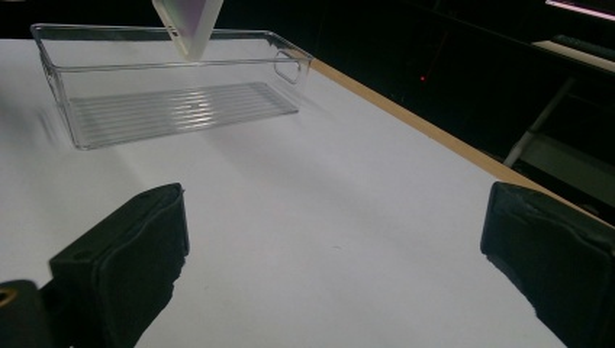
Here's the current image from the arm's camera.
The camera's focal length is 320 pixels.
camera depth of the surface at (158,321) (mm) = 177
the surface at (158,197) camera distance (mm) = 76
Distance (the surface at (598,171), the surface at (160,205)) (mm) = 1724
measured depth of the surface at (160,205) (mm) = 74
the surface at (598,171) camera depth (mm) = 1284
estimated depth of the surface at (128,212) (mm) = 71
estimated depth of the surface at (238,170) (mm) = 298
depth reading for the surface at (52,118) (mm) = 295
